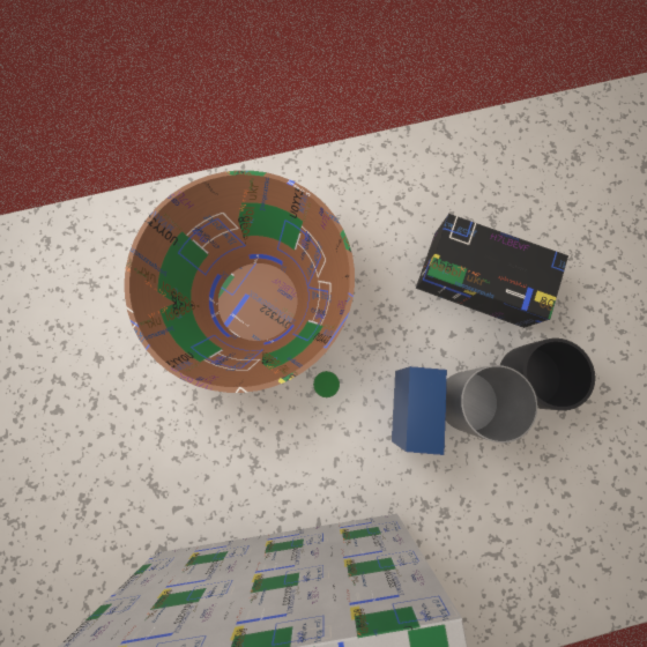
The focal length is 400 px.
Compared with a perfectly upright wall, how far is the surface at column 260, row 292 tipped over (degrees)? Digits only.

90

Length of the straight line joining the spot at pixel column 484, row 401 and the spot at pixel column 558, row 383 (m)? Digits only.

0.078

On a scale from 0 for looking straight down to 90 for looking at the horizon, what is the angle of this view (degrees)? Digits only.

10

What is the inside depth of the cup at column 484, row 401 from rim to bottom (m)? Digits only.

0.073

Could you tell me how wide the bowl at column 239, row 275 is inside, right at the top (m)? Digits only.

0.184

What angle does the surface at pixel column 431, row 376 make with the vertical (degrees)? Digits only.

90

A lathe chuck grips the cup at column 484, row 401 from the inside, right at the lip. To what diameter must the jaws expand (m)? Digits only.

0.062

